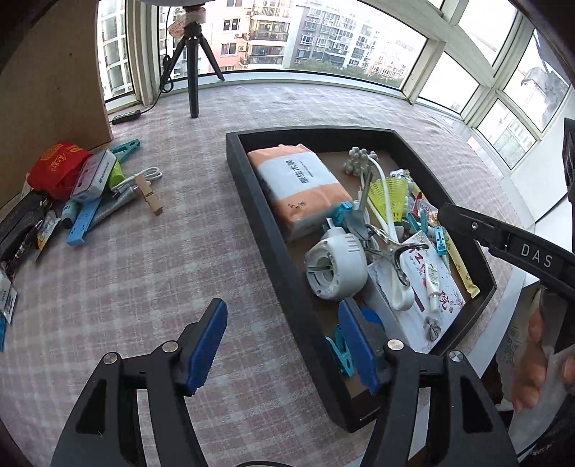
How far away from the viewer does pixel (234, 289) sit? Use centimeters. around 21.2 cm
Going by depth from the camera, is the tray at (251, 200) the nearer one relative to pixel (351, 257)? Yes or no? no
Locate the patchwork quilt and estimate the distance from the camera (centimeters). no patchwork quilt in this image
